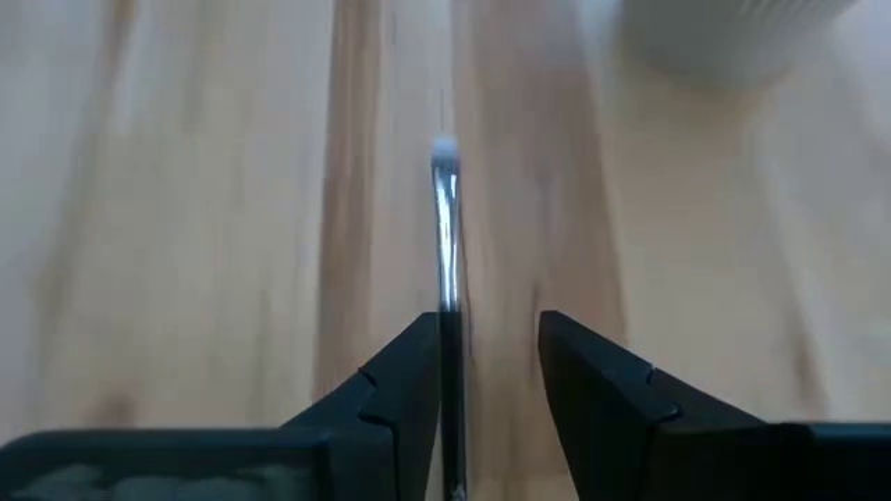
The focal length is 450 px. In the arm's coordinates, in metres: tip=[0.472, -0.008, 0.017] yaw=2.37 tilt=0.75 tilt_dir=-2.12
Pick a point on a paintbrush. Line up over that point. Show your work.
Paintbrush: at (446, 265)
Where the gripper would land: (504, 338)
Error right in the picture ≈ -0.017 m
Error up in the picture ≈ 0.021 m
Picture right, in the arm's axes = (cos(yaw), sin(yaw)) = (cos(2.37), sin(2.37)) = (-0.717, 0.697)
Picture up, in the arm's axes = (-sin(yaw), cos(yaw)) = (-0.697, -0.717)
Move = error right × picture right + error up × picture up = -0.017 × (-0.717, 0.697) + 0.021 × (-0.697, -0.717) = (-0.002, -0.027) m
Goal = tip + move = (0.472, -0.008) + (-0.002, -0.027) = (0.470, -0.035) m
Length of the move = √((-0.002)² + (-0.027)²) = 0.027 m
Lined up to begin with (within 0.02 m)? 0.027 ≥ 0.02, so no
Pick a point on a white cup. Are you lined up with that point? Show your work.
White cup: at (737, 34)
Where the gripper would land: (504, 338)
Error right in the picture ≈ 0.069 m
Error up in the picture ≈ 0.078 m
Picture right, in the arm's axes = (cos(yaw), sin(yaw)) = (cos(2.37), sin(2.37)) = (-0.717, 0.697)
Picture up, in the arm's axes = (-sin(yaw), cos(yaw)) = (-0.697, -0.717)
Move = error right × picture right + error up × picture up = 0.069 × (-0.717, 0.697) + 0.078 × (-0.697, -0.717) = (-0.104, -0.008) m
Goal = tip + move = (0.472, -0.008) + (-0.104, -0.008) = (0.368, -0.016) m
Length of the move = √((-0.104)² + (-0.008)²) = 0.104 m
Lined up (within 0.02 m)? 0.104 ≥ 0.02, so no
